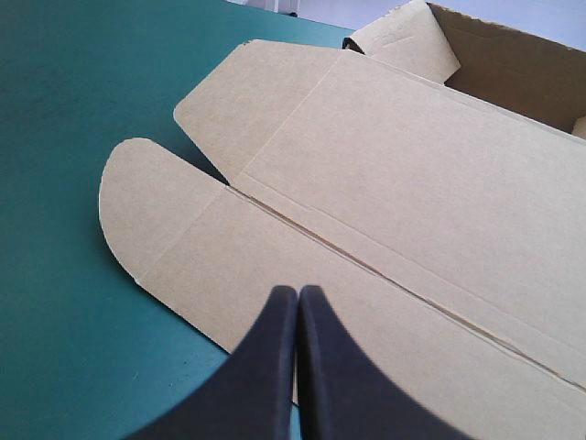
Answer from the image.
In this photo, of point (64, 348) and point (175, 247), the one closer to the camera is point (64, 348).
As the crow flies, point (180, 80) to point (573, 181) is 41 cm.
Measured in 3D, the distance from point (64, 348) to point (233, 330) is 10 cm.
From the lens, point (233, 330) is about 30 cm away.
